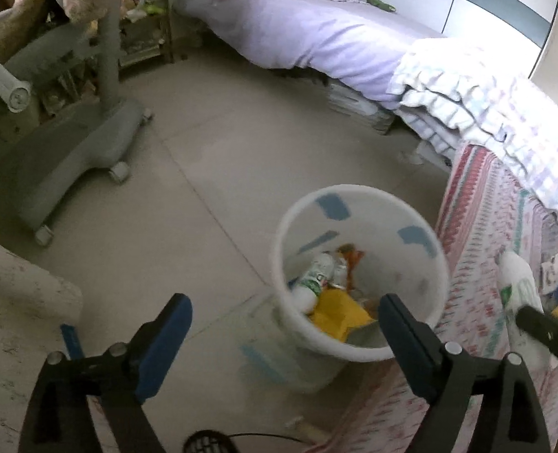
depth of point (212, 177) 65.6 centimetres
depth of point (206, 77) 98.7 centimetres
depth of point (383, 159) 76.8 centimetres
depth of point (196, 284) 49.7 centimetres
